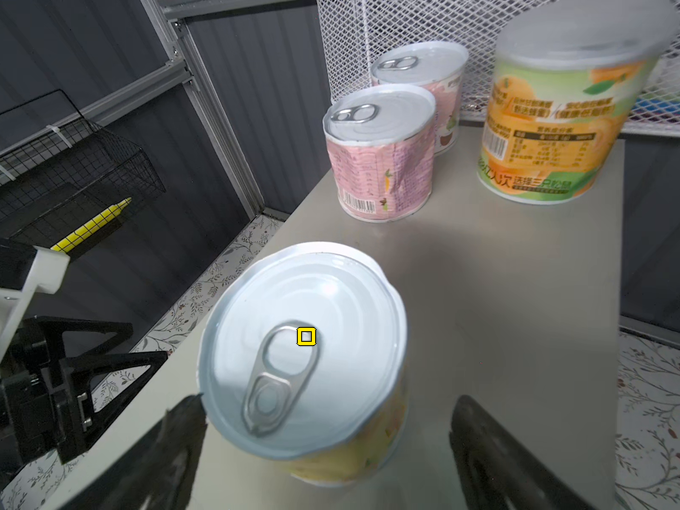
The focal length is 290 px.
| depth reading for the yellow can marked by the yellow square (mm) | 100 |
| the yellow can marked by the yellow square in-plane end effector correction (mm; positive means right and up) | (-7, 17) |
